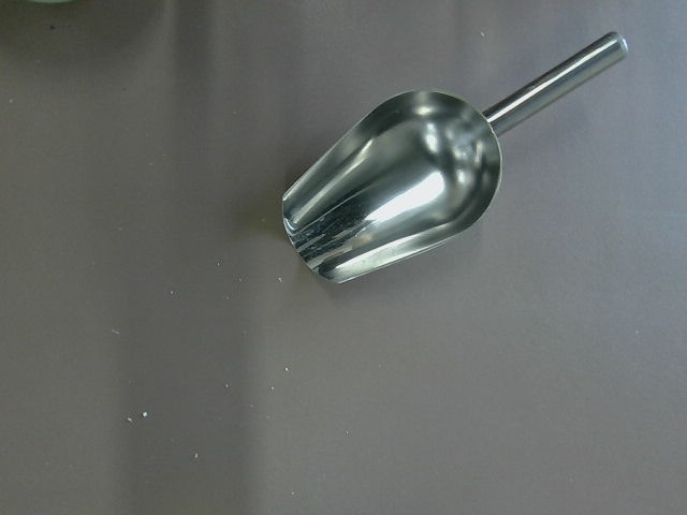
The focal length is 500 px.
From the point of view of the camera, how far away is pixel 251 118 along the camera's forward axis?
13.71 inches

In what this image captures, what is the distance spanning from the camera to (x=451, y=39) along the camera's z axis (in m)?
0.354

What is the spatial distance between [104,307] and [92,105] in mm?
140

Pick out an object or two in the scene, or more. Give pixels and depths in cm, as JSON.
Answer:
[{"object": "metal scoop", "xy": [397, 215], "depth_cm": 32.5}]

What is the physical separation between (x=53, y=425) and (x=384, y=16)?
0.368 meters

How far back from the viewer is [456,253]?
0.354 m

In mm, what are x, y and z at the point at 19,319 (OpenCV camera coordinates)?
(-224, 44, 342)

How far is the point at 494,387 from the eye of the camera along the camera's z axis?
354 mm

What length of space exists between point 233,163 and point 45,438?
0.756 feet

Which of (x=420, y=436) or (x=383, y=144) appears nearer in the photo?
(x=383, y=144)

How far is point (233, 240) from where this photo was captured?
347 mm

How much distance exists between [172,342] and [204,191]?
0.108 metres

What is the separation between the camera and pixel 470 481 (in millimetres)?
353

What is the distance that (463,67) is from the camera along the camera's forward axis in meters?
0.354

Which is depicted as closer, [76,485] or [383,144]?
[383,144]

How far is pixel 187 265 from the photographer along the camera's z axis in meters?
0.346

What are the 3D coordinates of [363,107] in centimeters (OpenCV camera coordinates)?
(1.3, -10.5, 35.2)
